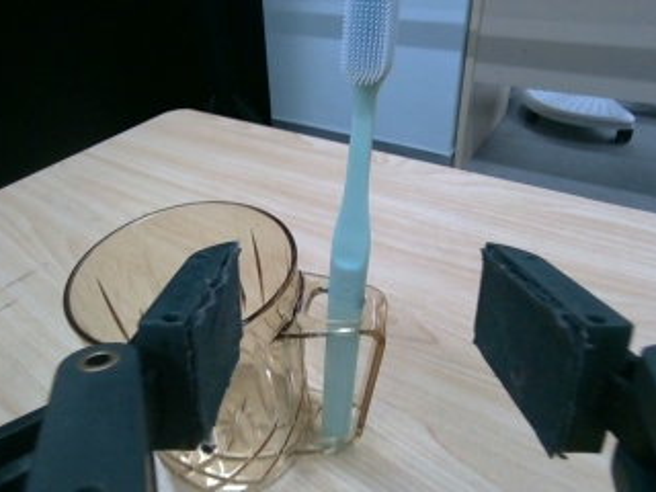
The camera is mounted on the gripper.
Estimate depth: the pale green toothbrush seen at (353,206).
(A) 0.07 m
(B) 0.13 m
(B) 0.13 m

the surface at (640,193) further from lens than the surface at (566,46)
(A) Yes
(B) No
(A) Yes

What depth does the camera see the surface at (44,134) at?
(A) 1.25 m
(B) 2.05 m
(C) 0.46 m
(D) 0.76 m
(A) 1.25 m

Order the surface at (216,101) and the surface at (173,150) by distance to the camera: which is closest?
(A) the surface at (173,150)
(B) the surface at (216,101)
(A) the surface at (173,150)

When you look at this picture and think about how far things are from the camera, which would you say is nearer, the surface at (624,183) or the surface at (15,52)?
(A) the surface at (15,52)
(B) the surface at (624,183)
(A) the surface at (15,52)

